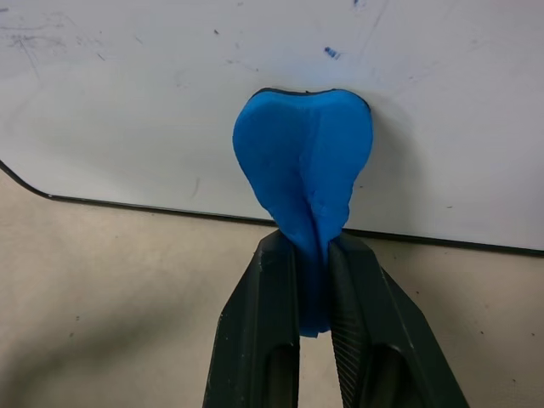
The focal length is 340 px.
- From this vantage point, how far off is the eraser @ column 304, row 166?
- 3.3 inches
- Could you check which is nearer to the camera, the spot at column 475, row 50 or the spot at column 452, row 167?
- the spot at column 475, row 50
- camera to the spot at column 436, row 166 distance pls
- 3.8 inches
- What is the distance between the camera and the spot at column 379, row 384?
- 2.4 inches
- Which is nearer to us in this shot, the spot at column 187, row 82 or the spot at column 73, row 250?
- the spot at column 187, row 82
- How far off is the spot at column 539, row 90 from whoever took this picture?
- 3.0 inches
